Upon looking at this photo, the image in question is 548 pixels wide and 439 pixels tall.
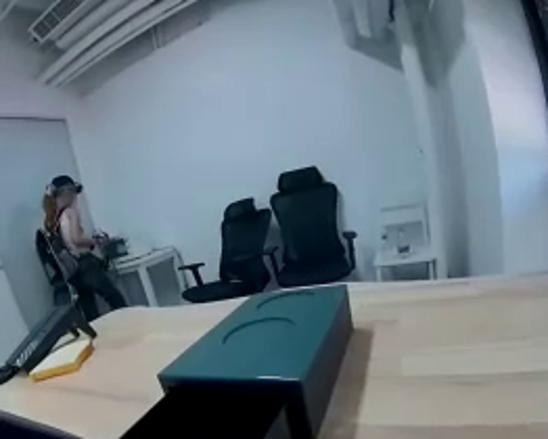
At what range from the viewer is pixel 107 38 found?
8.372 feet

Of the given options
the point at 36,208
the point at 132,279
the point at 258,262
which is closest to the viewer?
the point at 258,262

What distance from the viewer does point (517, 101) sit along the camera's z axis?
115.8cm

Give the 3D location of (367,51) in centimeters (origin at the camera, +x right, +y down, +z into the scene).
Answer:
(68.8, -129.8, 236.7)

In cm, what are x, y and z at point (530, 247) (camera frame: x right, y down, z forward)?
(111.8, 5.6, 118.7)

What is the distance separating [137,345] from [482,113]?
1.613m

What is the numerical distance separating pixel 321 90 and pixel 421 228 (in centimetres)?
129.1

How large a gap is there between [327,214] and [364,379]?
215.5cm

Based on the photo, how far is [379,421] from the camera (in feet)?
0.743

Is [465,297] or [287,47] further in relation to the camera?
[287,47]

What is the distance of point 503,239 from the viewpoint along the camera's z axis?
4.035ft

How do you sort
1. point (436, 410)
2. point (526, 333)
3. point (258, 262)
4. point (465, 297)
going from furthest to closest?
point (258, 262)
point (465, 297)
point (526, 333)
point (436, 410)

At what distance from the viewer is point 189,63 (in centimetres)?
279.2

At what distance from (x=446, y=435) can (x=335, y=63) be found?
104.66 inches

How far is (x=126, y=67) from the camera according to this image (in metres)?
2.995

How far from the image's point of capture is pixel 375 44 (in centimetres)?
234.6

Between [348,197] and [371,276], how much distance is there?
667 millimetres

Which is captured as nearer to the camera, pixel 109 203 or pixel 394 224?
pixel 394 224

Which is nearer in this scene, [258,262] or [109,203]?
[258,262]

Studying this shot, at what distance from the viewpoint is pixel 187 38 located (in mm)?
2777

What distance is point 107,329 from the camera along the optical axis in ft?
2.395

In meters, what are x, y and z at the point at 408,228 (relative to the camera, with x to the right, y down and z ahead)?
(1.010, 0.039, 2.315)

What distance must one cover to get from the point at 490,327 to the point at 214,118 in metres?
2.736
